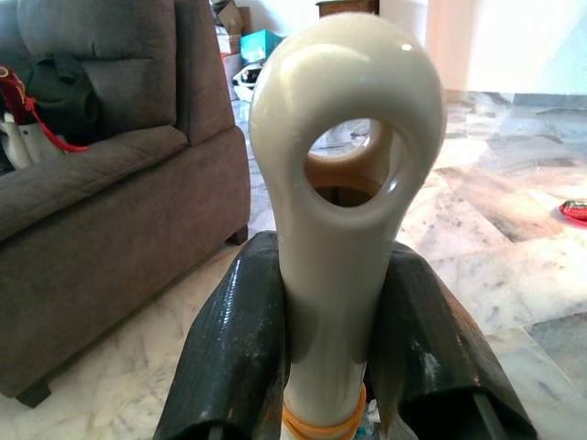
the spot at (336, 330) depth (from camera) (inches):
2.9
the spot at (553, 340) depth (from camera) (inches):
35.4
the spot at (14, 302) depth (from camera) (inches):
31.6
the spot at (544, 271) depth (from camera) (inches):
42.8
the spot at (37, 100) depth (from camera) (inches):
34.3
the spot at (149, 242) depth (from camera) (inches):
38.6
